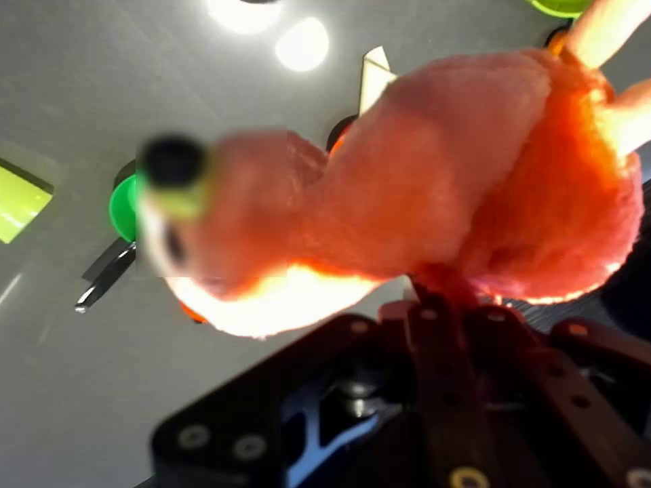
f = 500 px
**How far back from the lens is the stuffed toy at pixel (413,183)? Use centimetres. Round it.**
14 centimetres

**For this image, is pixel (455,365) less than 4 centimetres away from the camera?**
nope

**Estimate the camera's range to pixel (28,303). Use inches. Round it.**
29 inches

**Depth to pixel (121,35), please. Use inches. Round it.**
22 inches

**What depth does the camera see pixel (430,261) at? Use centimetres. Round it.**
15 centimetres

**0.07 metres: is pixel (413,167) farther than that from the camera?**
yep

